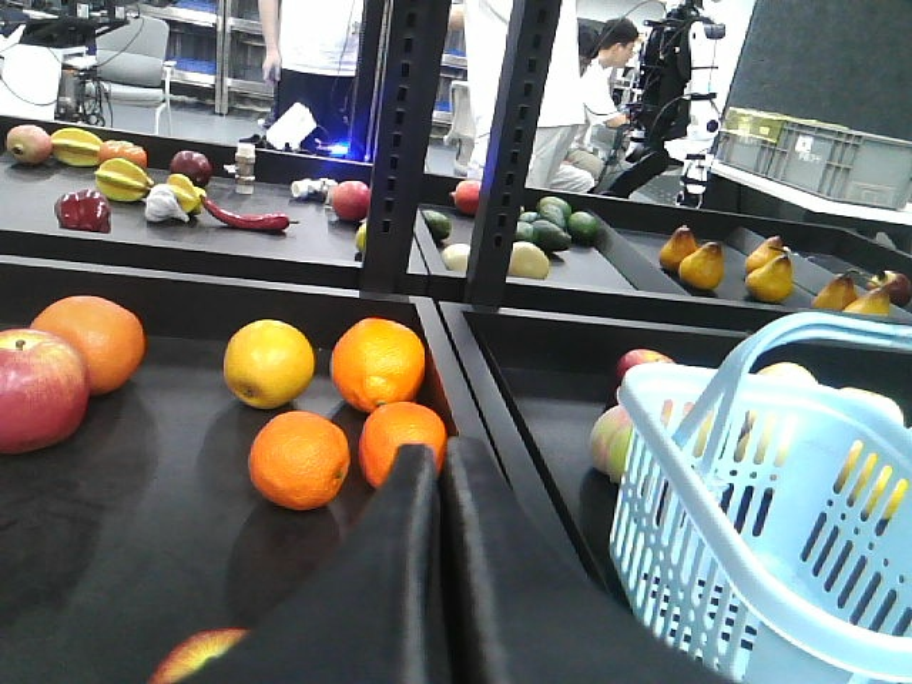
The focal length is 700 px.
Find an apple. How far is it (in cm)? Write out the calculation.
Position in the image: (42, 389)
Edge pixels: (44, 332), (44, 446)
Size in pixels = 446 − 332 = 114 px
True size ≈ 8.9 cm
Depth = focal length × true size / size in pixels = 700 × 8.9 / 114 = 54.6 cm
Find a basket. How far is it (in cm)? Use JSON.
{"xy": [741, 572], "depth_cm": 32.6}
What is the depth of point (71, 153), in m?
1.408
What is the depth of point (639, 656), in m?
0.064
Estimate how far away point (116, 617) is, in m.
0.426
